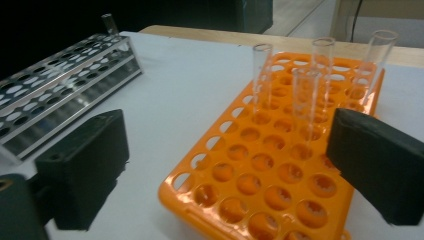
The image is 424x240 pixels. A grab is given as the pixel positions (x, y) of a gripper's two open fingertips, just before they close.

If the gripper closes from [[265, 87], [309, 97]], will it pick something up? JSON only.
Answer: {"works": false, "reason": "finger_hits_object"}

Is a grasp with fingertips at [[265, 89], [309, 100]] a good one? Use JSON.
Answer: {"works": false, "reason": "finger_hits_object"}

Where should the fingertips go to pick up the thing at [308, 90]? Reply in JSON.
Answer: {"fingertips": [[268, 96], [344, 121]]}

